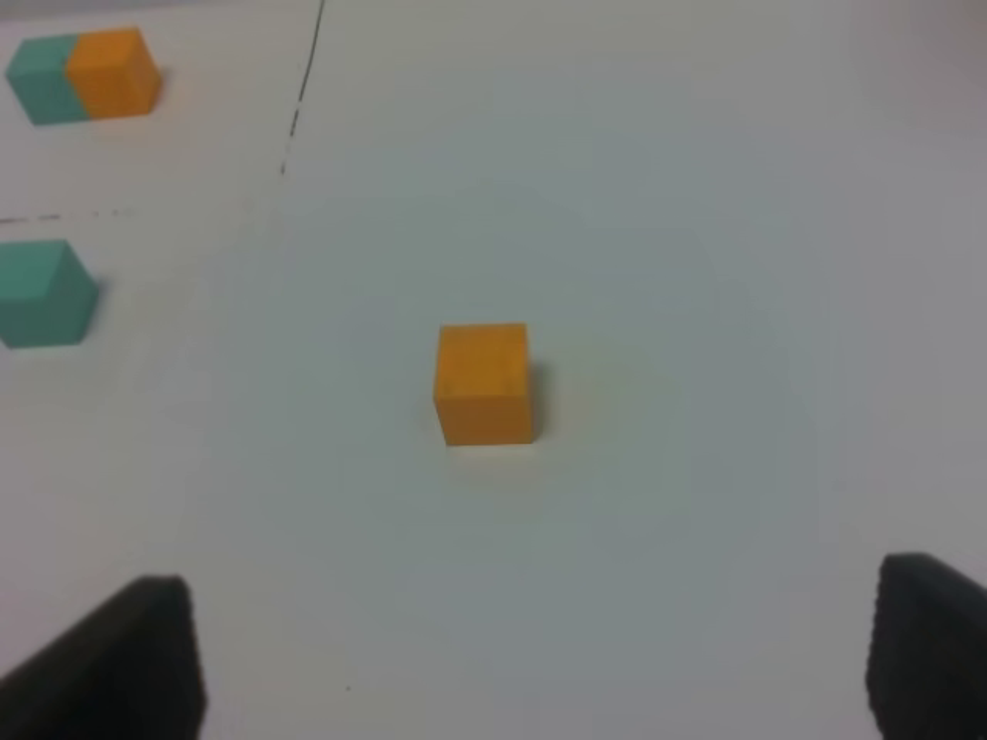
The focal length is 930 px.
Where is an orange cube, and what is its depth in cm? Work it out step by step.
Position in the image: (486, 384)
Opposite edges: (479, 324), (486, 444)
Span in pixels = sqrt((486 - 479)**2 + (444 - 324)**2) = 120 px
True span ~ 5.5 cm
Distance from the camera = focal length * true span / span in pixels = 930 * 5.5 / 120 = 42.6 cm
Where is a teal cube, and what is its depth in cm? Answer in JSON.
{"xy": [45, 292], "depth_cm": 46.4}
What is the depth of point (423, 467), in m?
0.429
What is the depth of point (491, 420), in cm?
41.6
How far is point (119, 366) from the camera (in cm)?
48.6
